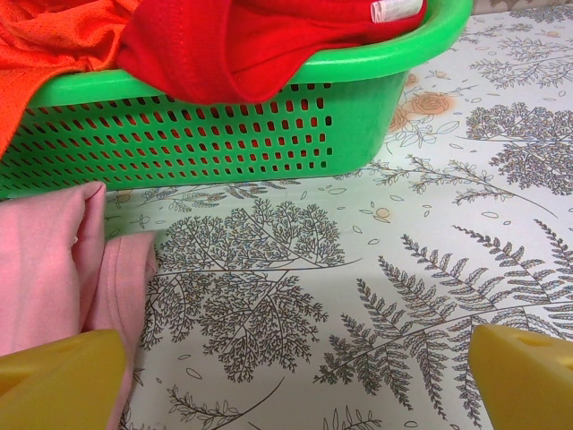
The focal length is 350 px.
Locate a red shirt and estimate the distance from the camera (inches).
[260, 45], 5 inches
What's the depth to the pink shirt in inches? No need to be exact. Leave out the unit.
6
